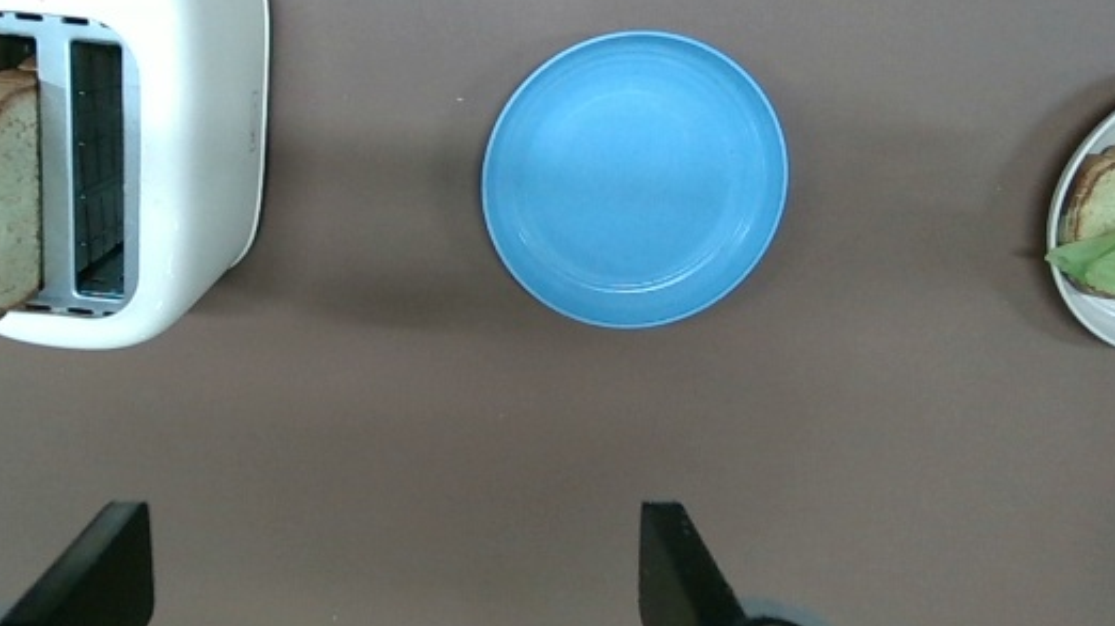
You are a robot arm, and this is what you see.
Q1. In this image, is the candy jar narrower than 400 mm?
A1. The camera can't see the candy jar from here.

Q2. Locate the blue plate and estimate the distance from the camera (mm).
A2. (633, 182), 557 mm

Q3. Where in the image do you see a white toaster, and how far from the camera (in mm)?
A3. (201, 112), 416 mm

